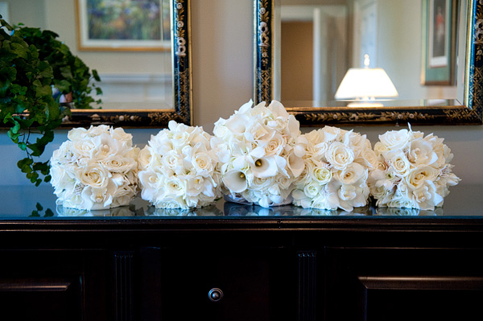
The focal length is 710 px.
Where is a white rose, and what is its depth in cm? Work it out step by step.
Position in the image: (421, 176)
Opposite edges: (406, 183), (437, 170)
Apparent span = √((437 - 406)² + (183 - 170)²) = 34 px
Actual span ≈ 8.0 cm
Depth = focal length × actual span / apparent span = 710 × 8.0 / 34 = 167.1 cm
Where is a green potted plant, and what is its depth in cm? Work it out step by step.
Position in the image: (63, 67)
Opposite edges: (22, 24), (97, 103)
Apparent span = √((97 - 22)² + (103 - 24)²) = 109 px
Actual span ≈ 31.8 cm
Depth = focal length × actual span / apparent span = 710 × 31.8 / 109 = 207.1 cm
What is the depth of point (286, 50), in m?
2.04
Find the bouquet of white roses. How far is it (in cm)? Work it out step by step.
Position in the image: (259, 154)
Opposite edges: (258, 104), (261, 205)
Apparent span = √((261 - 258)² + (205 - 104)²) = 101 px
Actual span ≈ 24.4 cm
Depth = focal length × actual span / apparent span = 710 × 24.4 / 101 = 171.5 cm
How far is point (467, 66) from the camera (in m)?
2.06
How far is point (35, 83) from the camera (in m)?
1.82
